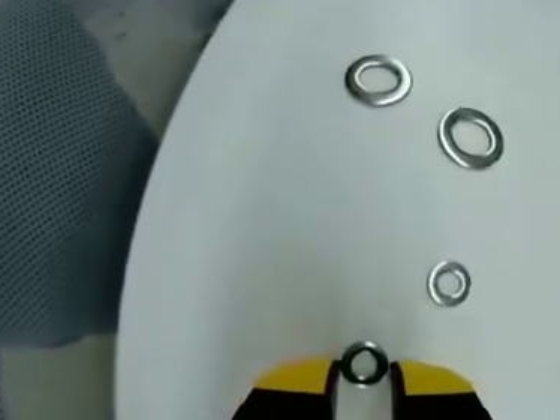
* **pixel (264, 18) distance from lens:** 19.1 centimeters
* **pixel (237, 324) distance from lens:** 13.2 centimeters
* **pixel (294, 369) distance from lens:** 9.3 centimeters
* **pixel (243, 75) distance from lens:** 17.5 centimeters
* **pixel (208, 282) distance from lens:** 14.1 centimeters
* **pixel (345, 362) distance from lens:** 11.6 centimeters
